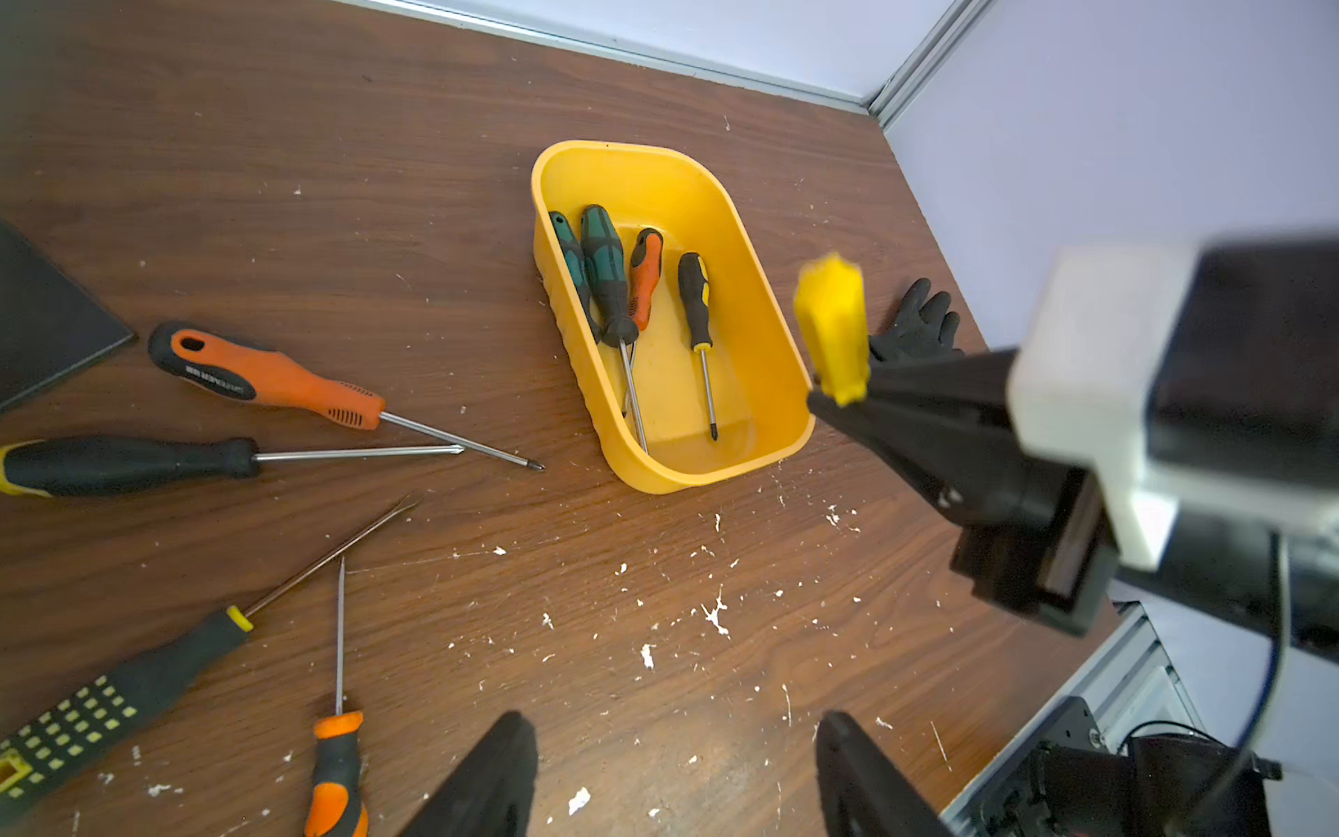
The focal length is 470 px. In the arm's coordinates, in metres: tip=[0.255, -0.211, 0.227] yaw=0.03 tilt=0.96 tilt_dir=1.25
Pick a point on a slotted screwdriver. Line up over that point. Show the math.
Slotted screwdriver: at (150, 690)
Where the gripper would land: (509, 688)
Gap right in the image ≈ -0.149 m
Gap up in the image ≈ 0.002 m
Image right, in the arm's axes = (cos(yaw), sin(yaw)) = (cos(0.03), sin(0.03)) = (1.000, 0.030)
Image up, in the arm's axes = (-sin(yaw), cos(yaw)) = (-0.030, 1.000)
Move = gap right × image right + gap up × image up = -0.149 × (1.000, 0.030) + 0.002 × (-0.030, 1.000) = (-0.149, -0.002) m
Goal = tip + move = (0.255, -0.211) + (-0.149, -0.002) = (0.106, -0.213) m
Length of the move = √((-0.149)² + (-0.002)²) = 0.149 m
Already lined up (within 0.02 m)? 0.149 ≥ 0.02, so no
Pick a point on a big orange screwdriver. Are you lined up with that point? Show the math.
Big orange screwdriver: at (239, 370)
Where the gripper would land: (509, 688)
Gap right in the image ≈ -0.155 m
Gap up in the image ≈ 0.141 m
Image right, in the arm's axes = (cos(yaw), sin(yaw)) = (cos(0.03), sin(0.03)) = (1.000, 0.030)
Image up, in the arm's axes = (-sin(yaw), cos(yaw)) = (-0.030, 1.000)
Move = gap right × image right + gap up × image up = -0.155 × (1.000, 0.030) + 0.141 × (-0.030, 1.000) = (-0.159, 0.136) m
Goal = tip + move = (0.255, -0.211) + (-0.159, 0.136) = (0.096, -0.075) m
Length of the move = √((-0.159)² + 0.136²) = 0.209 m
Lined up (within 0.02 m)? 0.209 ≥ 0.02, so no
